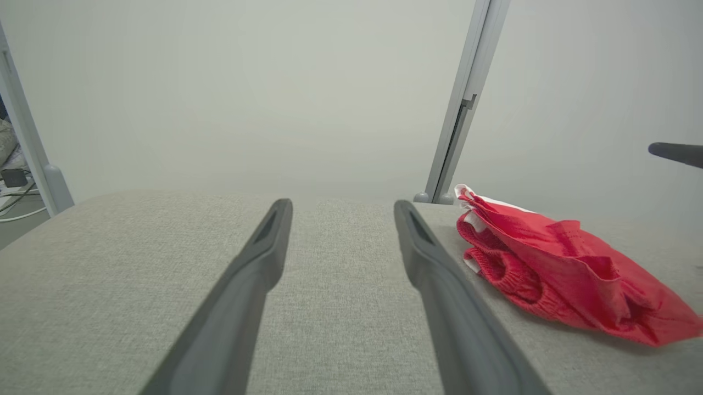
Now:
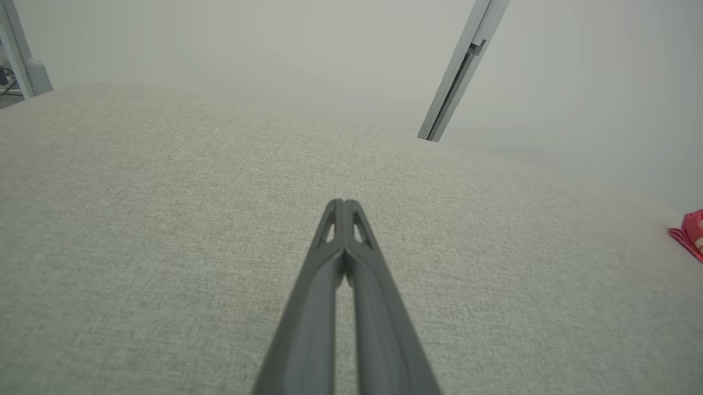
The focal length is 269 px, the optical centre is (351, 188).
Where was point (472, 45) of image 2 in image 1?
[464, 100]
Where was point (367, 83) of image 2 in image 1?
[368, 149]
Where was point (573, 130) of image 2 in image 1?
[581, 163]
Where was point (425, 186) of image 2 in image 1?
hidden
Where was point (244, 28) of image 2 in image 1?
[246, 116]
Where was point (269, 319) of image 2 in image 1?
out of view
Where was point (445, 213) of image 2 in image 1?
hidden
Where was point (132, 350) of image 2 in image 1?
out of view
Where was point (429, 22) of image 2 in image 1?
[419, 87]
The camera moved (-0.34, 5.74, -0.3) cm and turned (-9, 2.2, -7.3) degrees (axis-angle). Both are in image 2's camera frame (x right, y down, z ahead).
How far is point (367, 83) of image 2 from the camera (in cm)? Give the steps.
Same point in image 1: (368, 149)
Lens distortion: small
Without the rotation = (368, 149) rotated by (9, -2.2, 7.3) degrees = (366, 107)
Disparity in y = 107 - 83 = 24 px
Pixels from centre = 107 - 188 = -81 px
Depth = (focal length * move down - pixels from centre * move ahead) / disparity = (269 * 5.74 - (-81) * (-0.3)) / 24 = (1544.06 - 24.3) / 24 = 1519.76 / 24 = 63.3 cm
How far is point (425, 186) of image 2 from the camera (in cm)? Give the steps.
Same point in image 1: hidden, so can't triangulate
Depth by eye: about 29.1 cm
